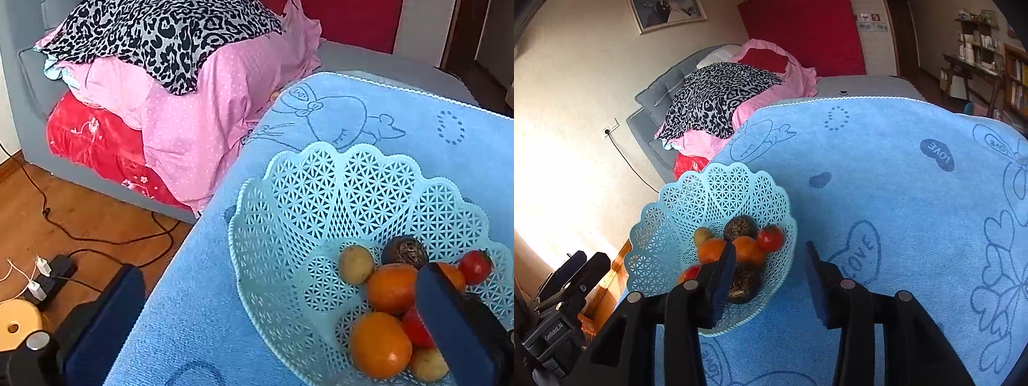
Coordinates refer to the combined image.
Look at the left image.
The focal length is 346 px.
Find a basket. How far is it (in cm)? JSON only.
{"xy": [281, 209], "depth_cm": 25.5}
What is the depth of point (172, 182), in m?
1.154
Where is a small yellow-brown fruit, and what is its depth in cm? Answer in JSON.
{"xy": [355, 263], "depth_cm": 23.2}
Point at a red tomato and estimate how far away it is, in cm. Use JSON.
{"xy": [476, 266], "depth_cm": 21.5}
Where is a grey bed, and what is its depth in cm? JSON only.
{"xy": [18, 40], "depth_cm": 110.1}
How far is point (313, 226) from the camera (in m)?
0.272
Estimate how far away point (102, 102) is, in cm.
115.7
